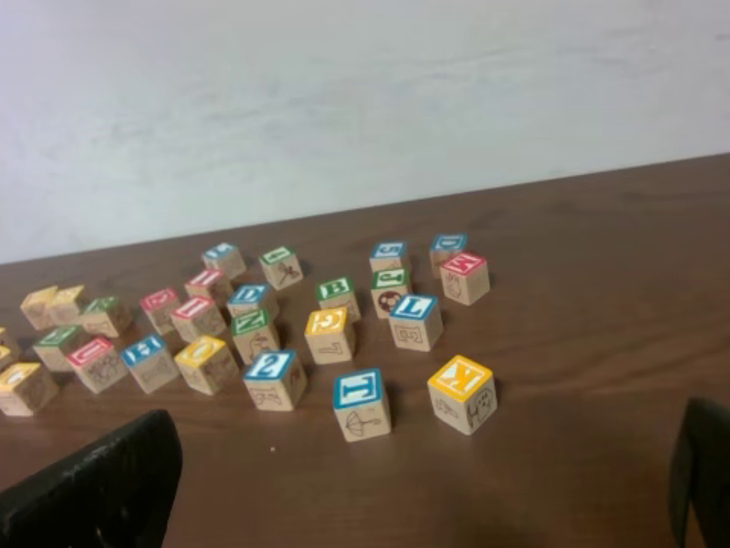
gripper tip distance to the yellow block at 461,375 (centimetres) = 21.0
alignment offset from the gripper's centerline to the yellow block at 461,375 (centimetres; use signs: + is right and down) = (2.5, 11.1)
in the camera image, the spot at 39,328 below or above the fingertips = above
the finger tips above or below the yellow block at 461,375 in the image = below
